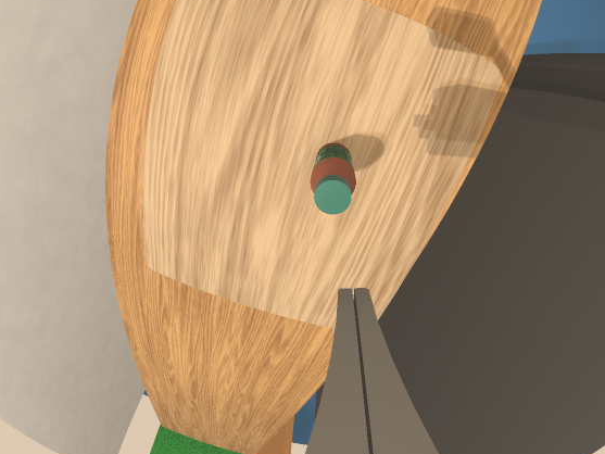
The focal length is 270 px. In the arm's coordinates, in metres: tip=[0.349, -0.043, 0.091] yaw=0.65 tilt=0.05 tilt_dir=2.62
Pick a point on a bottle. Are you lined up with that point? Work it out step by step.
Bottle: at (332, 184)
Going straight down, the gripper lands at: (344, 192)
Gap right in the image ≈ -0.010 m
Gap up in the image ≈ 0.007 m
Image right, in the arm's axes = (cos(yaw), sin(yaw)) = (cos(0.65), sin(0.65)) = (0.796, 0.605)
Image up, in the arm's axes = (-sin(yaw), cos(yaw)) = (-0.605, 0.796)
Move = gap right × image right + gap up × image up = -0.010 × (0.796, 0.605) + 0.007 × (-0.605, 0.796) = (-0.012, 0.000) m
New position = tip + move = (0.349, -0.043) + (-0.012, 0.000) = (0.337, -0.043) m
Length of the move = √((-0.012)² + 0.000²) = 0.012 m
Lined up (within 0.02 m)? 0.012 < 0.02, so yes
